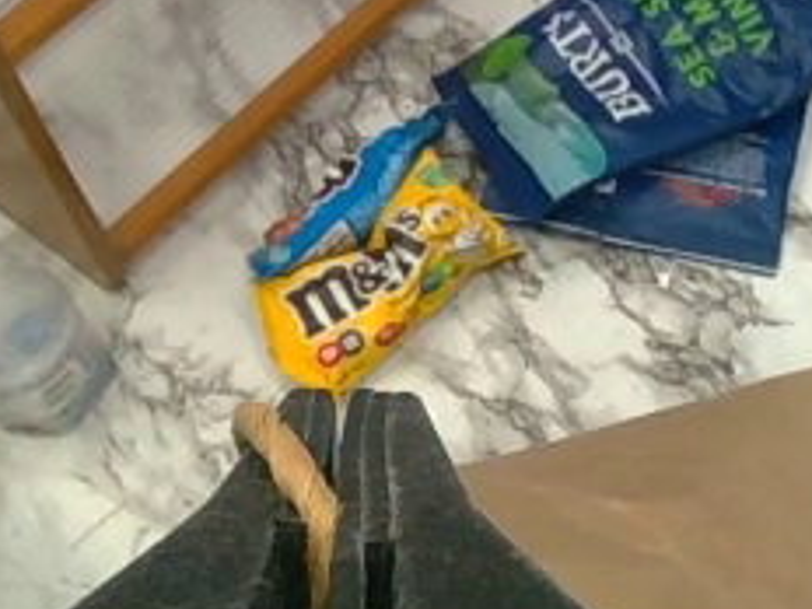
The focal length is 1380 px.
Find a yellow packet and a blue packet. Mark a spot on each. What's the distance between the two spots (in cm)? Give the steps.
Yellow packet: at (344, 306), depth ~ 59.7 cm
Blue packet: at (687, 40), depth ~ 63.3 cm
Offset across the image ~ 19.7 cm
Depth offset = 63.3 - 59.7 = 3.6 cm
Total distance = sqrt(offset across the image**2 + depth offset**2) = sqrt(19.7**2 + 3.6**2) = 20.0 cm
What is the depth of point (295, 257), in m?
0.605
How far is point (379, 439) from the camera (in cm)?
12.3
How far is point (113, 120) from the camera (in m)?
0.725
